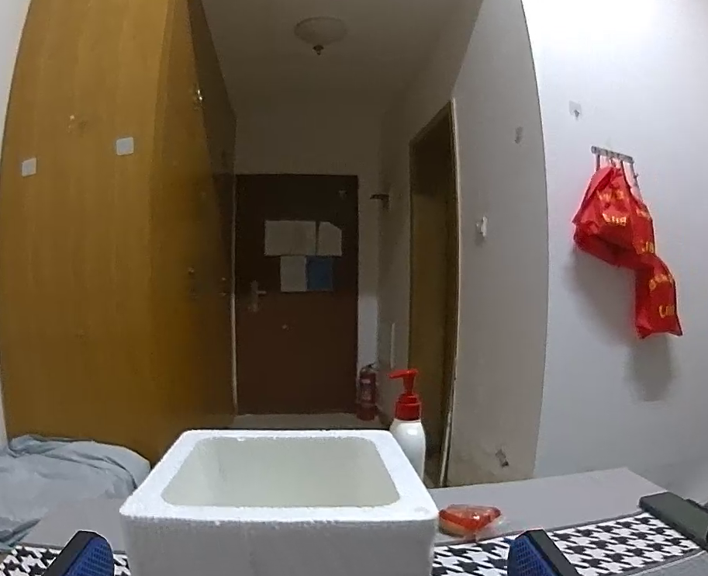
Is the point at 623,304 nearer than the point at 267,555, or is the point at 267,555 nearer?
the point at 267,555

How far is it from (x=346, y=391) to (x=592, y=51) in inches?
128.75

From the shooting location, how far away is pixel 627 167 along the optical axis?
1.55m

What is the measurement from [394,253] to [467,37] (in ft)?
5.85

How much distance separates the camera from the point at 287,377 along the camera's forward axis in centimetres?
397.3

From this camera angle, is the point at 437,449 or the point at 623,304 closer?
the point at 623,304

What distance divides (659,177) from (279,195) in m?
3.05

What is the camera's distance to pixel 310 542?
22.3 centimetres

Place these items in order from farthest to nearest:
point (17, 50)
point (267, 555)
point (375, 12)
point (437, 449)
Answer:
point (437, 449) → point (375, 12) → point (17, 50) → point (267, 555)

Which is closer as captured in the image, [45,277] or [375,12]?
[45,277]

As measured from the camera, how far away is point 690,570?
0.37 m

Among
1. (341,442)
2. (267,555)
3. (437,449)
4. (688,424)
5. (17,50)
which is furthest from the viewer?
(437,449)

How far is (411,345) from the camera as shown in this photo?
3.04 metres

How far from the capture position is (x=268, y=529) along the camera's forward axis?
221 millimetres

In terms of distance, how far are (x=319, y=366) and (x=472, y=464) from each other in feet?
7.22

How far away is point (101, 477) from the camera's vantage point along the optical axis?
3.767 ft

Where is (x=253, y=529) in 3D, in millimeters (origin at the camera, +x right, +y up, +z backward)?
(-51, -124, -220)

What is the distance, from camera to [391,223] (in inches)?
142.78

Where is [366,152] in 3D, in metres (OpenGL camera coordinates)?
(0.123, 1.202, -4.112)

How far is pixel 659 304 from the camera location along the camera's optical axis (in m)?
1.46

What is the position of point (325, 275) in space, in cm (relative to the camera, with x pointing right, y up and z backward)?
(-23.9, 10.2, -404.6)

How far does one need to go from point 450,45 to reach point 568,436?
6.542ft

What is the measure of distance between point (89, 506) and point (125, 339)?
93.8 centimetres
